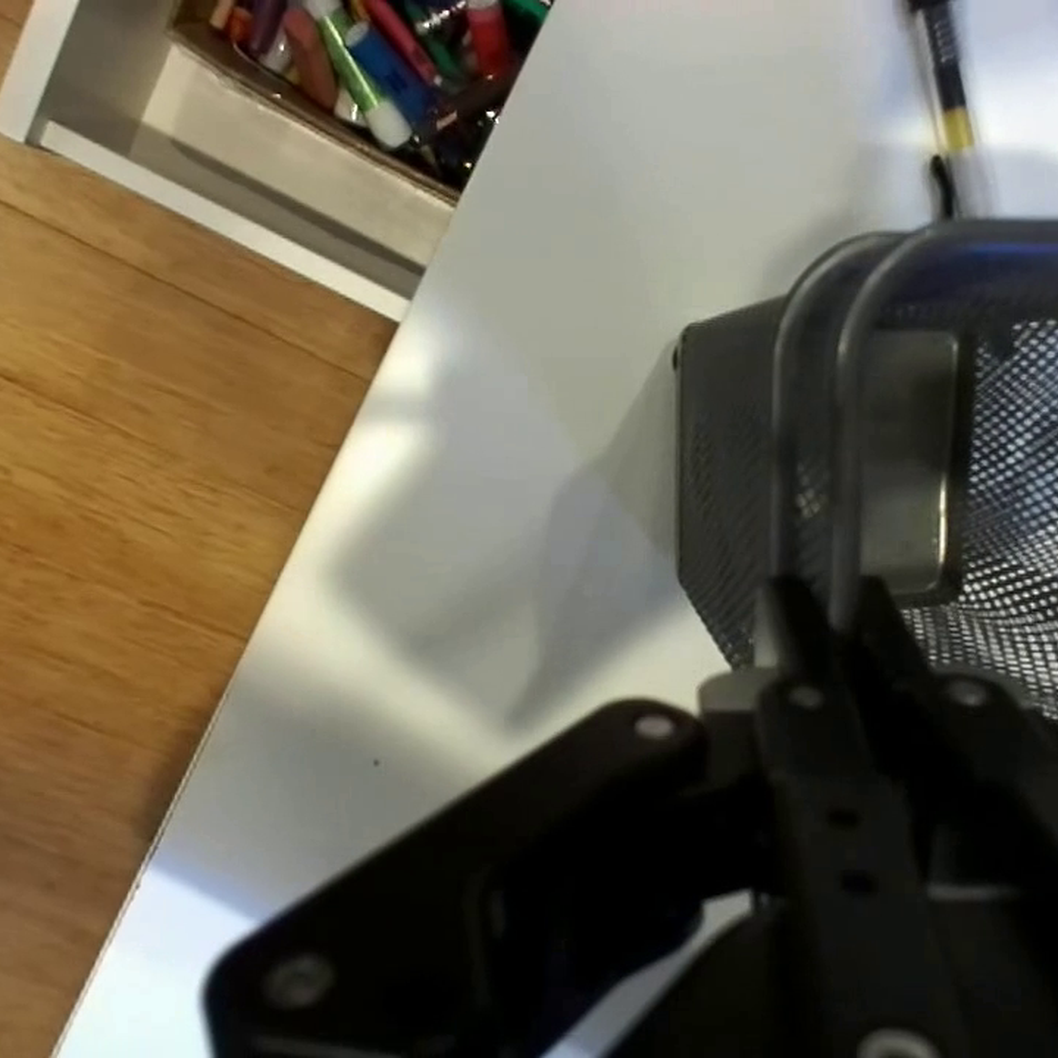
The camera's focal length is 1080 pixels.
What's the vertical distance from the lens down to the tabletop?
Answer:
0.277 m
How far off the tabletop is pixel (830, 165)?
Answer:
0.000 m
